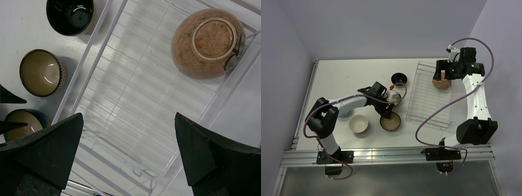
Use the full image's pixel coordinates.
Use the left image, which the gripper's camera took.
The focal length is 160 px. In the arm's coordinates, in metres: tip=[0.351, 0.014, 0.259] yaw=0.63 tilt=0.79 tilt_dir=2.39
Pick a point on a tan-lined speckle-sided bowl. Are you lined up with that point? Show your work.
Tan-lined speckle-sided bowl: pixel (42, 72)
Where the gripper would land, going straight down: (152, 94)
Error right in the image ≈ -0.291 m
Error up in the image ≈ 0.054 m
Image right, in the arm's axes = (cos(yaw), sin(yaw)) = (cos(0.63), sin(0.63)) = (0.808, 0.589)
Image up, in the arm's axes = (-sin(yaw), cos(yaw)) = (-0.589, 0.808)
Move = error right × image right + error up × image up = -0.291 × (0.808, 0.589) + 0.054 × (-0.589, 0.808) = (-0.267, -0.128) m
Target = tip + move = (0.351, 0.014) + (-0.267, -0.128) = (0.084, -0.114) m
Length of the move = √((-0.267)² + (-0.128)²) = 0.296 m
Lined up (within 0.02 m)? 0.296 ≥ 0.02, so no
